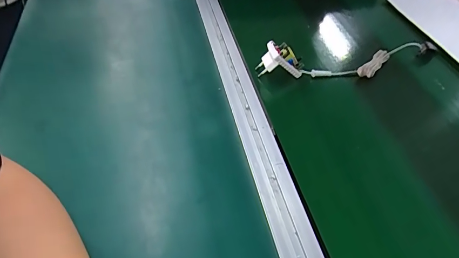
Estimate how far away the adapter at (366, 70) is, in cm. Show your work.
Endpoints: (267, 49), (436, 50)
Actual span ≈ 25.5 cm
Span in the image = √((436 − 267)² + (50 − 49)²) = 169 px
Focal length ≈ 350 px
Depth = focal length × actual span ÷ span in the image = 350 × 25.5 ÷ 169 = 52.8 cm
